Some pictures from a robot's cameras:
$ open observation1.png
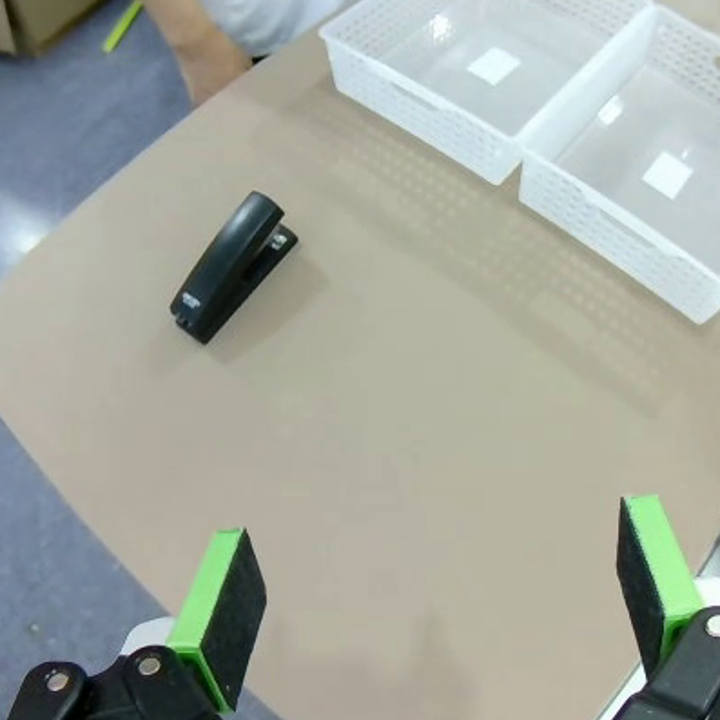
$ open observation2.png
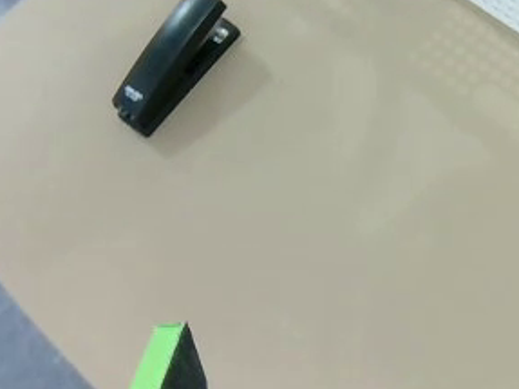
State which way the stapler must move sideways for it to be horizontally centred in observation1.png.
right
